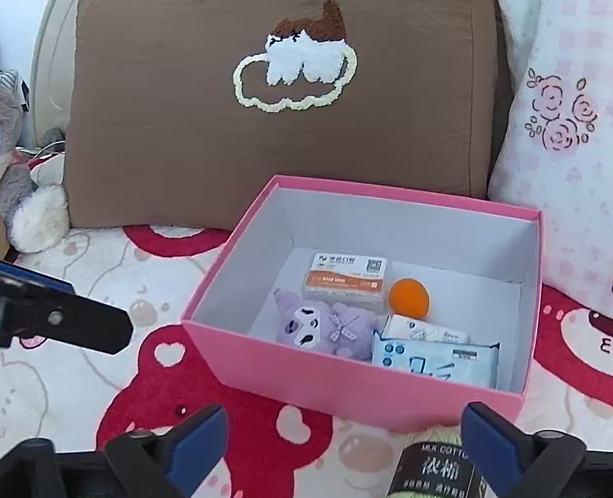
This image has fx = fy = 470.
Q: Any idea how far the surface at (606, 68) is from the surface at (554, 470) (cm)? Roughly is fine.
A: 39 cm
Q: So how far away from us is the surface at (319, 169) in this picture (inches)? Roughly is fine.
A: 20 in
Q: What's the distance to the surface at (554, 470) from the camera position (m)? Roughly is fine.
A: 0.07 m
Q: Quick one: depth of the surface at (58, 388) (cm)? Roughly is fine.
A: 49 cm
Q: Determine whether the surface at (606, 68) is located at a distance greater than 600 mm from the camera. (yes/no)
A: no
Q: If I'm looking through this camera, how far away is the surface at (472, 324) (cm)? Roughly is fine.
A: 46 cm
